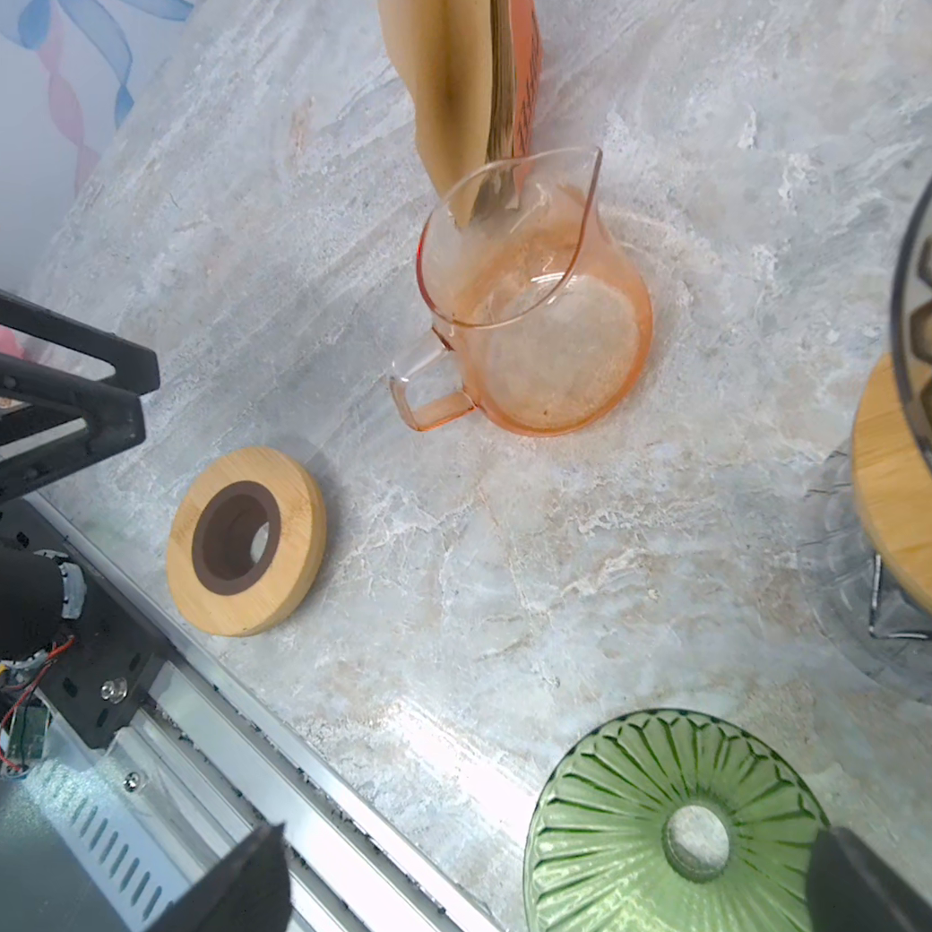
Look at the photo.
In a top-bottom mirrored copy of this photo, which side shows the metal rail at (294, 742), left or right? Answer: left
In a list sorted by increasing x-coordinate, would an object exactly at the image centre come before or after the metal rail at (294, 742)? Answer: after
